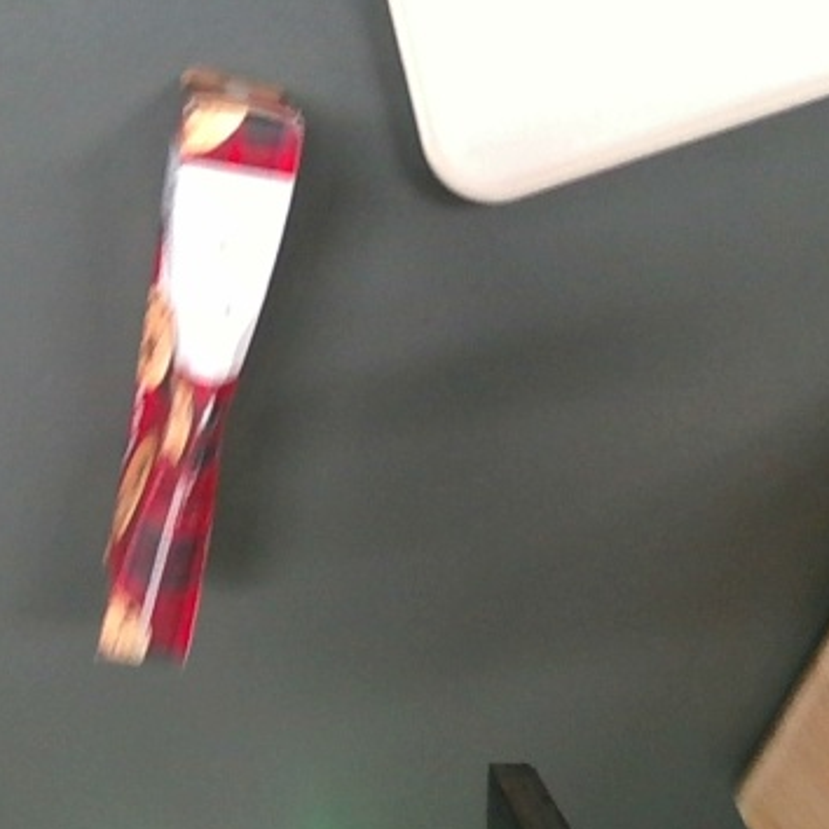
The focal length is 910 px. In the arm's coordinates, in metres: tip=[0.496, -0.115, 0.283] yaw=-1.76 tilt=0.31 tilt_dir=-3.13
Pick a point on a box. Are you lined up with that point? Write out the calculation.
Box: at (193, 354)
Going straight down, the gripper lands at: (211, 384)
Offset right in the picture: about -0.006 m
Offset up in the picture: about 0.011 m
Picture right, in the arm's axes = (cos(yaw), sin(yaw)) = (cos(-1.76), sin(-1.76)) = (-0.188, -0.982)
Picture up, in the arm's axes = (-sin(yaw), cos(yaw)) = (0.982, -0.188)
Move = offset right * picture right + offset up * picture up = -0.006 * (-0.188, -0.982) + 0.011 * (0.982, -0.188) = (0.012, 0.004) m
New position = tip + move = (0.496, -0.115) + (0.012, 0.004) = (0.508, -0.111) m
Length of the move = sqrt(0.012^2 + 0.004^2) = 0.013 m
Lined up (within 0.02 m)? 0.013 < 0.02, so yes
